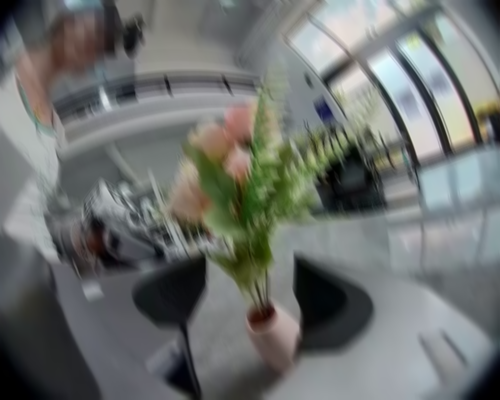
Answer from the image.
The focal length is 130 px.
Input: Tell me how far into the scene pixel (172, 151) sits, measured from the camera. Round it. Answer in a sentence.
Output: It's about 2.7 metres away.
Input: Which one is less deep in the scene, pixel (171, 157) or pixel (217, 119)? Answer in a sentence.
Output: It's pixel (217, 119).
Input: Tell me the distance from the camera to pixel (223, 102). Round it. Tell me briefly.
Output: Somewhere near 2.0 metres.
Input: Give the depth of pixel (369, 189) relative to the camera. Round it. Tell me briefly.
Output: About 2.0 metres.
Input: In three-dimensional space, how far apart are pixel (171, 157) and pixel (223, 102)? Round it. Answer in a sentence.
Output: The distance is about 1.9 metres.
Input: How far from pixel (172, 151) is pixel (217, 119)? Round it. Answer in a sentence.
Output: They're about 1.5 metres apart.
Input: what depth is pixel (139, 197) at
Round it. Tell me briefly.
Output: Close to 1.6 metres.
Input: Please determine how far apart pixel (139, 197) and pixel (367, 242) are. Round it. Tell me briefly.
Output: roughly 2.4 metres
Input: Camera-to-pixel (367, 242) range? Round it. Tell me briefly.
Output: Roughly 0.3 metres.
